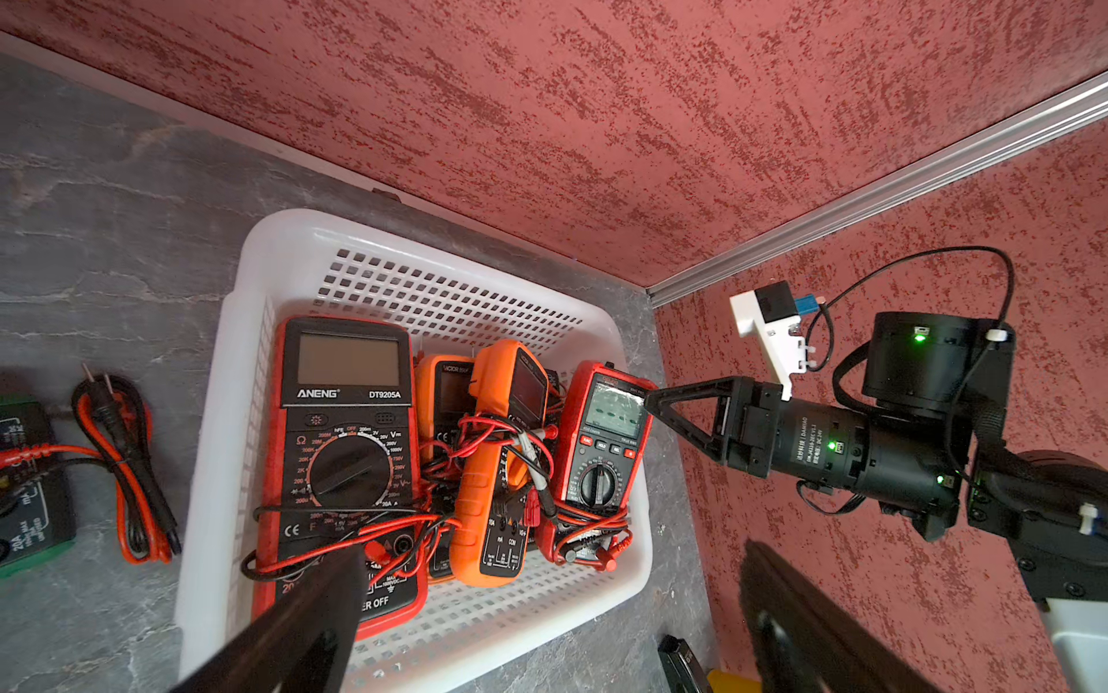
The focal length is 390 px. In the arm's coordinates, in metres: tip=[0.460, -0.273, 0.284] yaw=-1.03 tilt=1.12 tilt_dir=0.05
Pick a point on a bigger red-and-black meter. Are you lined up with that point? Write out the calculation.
Bigger red-and-black meter: at (344, 455)
Going straight down, the gripper lands at: (279, 549)
Offset right in the image ~ 0.005 m
Offset up in the image ~ 0.049 m
Image right, in the arm's axes = (cos(yaw), sin(yaw)) = (cos(-1.03), sin(-1.03)) = (0.515, -0.857)
Image up, in the arm's axes = (-sin(yaw), cos(yaw)) = (0.857, 0.515)
Move = offset right * image right + offset up * image up = 0.005 * (0.515, -0.857) + 0.049 * (0.857, 0.515) = (0.045, 0.021) m
Goal = tip + move = (0.460, -0.273) + (0.045, 0.021) = (0.505, -0.252) m
Length of the move = sqrt(0.045**2 + 0.021**2) = 0.050 m
Lined up (within 0.02 m)? 0.050 >= 0.02, so no
